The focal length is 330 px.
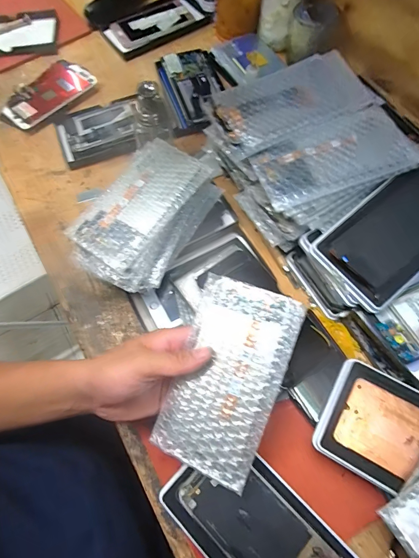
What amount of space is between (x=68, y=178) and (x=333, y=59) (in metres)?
0.40

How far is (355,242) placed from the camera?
400 mm

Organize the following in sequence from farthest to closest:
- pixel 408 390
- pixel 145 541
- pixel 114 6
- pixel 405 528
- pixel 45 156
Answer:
pixel 114 6, pixel 45 156, pixel 145 541, pixel 408 390, pixel 405 528

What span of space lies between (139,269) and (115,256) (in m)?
0.03

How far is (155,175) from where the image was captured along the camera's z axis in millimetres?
402

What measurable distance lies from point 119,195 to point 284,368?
26.4 centimetres

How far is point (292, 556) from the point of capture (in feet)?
1.02

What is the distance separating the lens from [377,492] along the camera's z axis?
0.34m

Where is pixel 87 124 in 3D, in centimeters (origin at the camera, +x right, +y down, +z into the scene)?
(-19.6, -24.6, 53.3)

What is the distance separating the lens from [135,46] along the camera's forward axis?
63.4cm

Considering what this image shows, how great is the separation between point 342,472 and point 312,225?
0.874ft

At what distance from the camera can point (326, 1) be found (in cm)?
54.1

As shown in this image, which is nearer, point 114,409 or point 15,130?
point 114,409

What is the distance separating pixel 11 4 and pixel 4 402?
0.83 meters

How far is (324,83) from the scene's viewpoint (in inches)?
16.18

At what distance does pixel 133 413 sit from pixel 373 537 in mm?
265

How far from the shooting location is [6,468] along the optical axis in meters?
0.28

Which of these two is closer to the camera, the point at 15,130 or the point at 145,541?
the point at 145,541

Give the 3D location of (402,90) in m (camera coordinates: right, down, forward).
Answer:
(0.285, -0.278, 0.520)

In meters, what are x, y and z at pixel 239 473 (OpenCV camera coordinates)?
(0.025, 0.168, 0.286)

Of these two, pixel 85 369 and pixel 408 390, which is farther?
pixel 408 390

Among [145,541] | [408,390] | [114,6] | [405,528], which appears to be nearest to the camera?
[405,528]

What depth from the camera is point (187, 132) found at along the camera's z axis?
54.5cm
